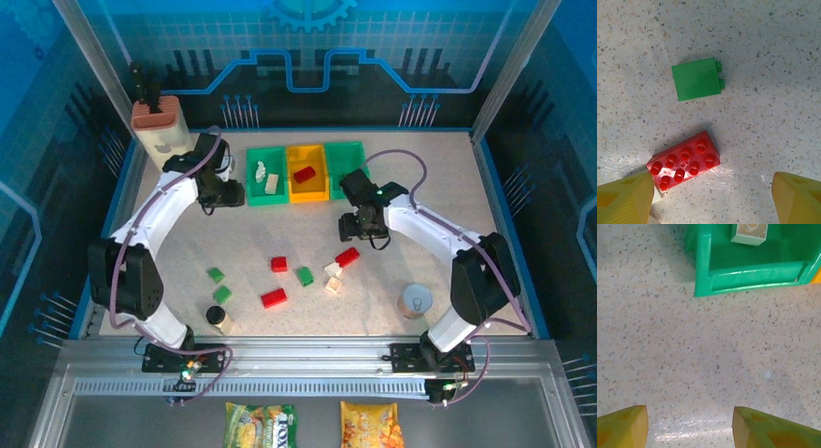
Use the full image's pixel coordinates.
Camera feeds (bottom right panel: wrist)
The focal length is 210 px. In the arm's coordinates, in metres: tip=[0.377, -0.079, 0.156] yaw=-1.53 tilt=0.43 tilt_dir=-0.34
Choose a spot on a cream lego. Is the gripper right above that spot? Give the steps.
Cream lego: at (750, 225)
Going straight down, the gripper lands at: (669, 361)
Gap right in the image ≈ 0.081 m
Gap up in the image ≈ 0.141 m
Image right, in the arm's axes = (cos(yaw), sin(yaw)) = (cos(-1.53), sin(-1.53)) = (0.041, -0.999)
Image up, in the arm's axes = (-sin(yaw), cos(yaw)) = (0.999, 0.041)
Move = gap right × image right + gap up × image up = 0.081 × (0.041, -0.999) + 0.141 × (0.999, 0.041) = (0.144, -0.075) m
Target = tip + move = (0.377, -0.079) + (0.144, -0.075) = (0.521, -0.154) m
Length of the move = √(0.144² + (-0.075)²) = 0.162 m
Lined up (within 0.02 m)? 0.162 ≥ 0.02, so no
